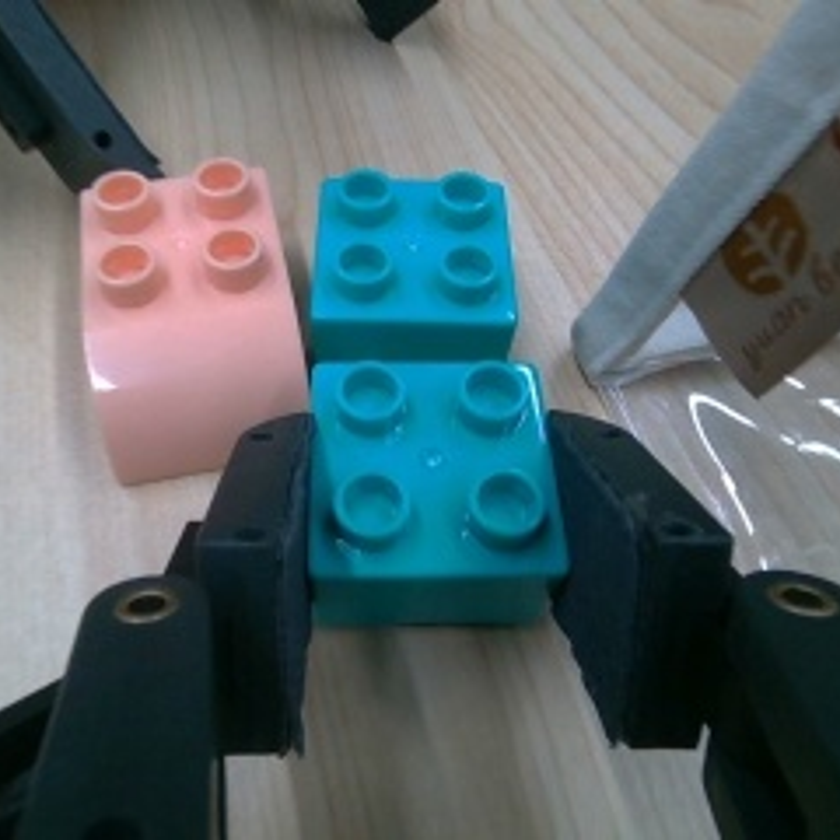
Which side of the image has the pink brick at column 187, row 316 in it, right or left?
[A] left
[B] right
[A] left
Which side of centre would the pink brick at column 187, row 316 appear on in a copy of this photo wrongly mirrored left-to-right once, right or left?
[A] right
[B] left
[A] right
Which of the pink brick at column 187, row 316 or the teal brick at column 432, row 502 survives longer if the picture is cropped upward from its bottom?
[A] the teal brick
[B] the pink brick
[B] the pink brick
